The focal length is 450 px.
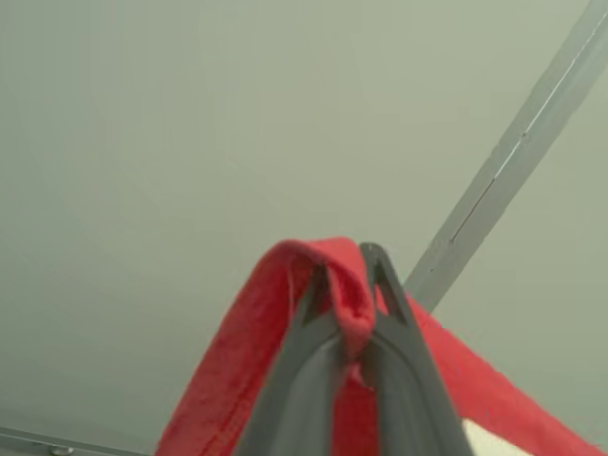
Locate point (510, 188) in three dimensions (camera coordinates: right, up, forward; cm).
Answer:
(30.5, 5.9, 64.1)

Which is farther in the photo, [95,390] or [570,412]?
[570,412]

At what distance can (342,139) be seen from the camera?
23.21 inches

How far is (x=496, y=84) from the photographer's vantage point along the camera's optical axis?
0.574 metres

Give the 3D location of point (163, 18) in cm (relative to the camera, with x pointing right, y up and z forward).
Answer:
(-15.4, 23.1, 50.8)

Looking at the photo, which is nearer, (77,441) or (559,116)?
(559,116)

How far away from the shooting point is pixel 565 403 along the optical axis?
0.837 m

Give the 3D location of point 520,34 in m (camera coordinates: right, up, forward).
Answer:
(0.275, 0.246, 0.548)

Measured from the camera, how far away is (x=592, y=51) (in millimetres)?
563

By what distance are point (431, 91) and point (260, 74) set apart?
0.218m

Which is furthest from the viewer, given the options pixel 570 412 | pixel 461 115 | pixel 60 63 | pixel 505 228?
pixel 570 412

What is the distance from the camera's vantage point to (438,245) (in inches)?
26.63

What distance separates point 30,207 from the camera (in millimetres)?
589

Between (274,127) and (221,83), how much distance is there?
0.268ft

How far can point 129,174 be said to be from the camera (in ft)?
1.913

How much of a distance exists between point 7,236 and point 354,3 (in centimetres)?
52.5

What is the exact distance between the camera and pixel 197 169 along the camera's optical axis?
588 millimetres

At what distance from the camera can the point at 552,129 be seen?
60.7 cm

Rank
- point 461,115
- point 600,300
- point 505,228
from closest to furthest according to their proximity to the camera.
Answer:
point 461,115, point 505,228, point 600,300

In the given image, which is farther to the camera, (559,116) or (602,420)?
(602,420)

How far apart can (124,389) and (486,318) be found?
0.608m

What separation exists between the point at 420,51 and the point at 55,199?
0.494 m

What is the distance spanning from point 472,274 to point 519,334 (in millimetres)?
170
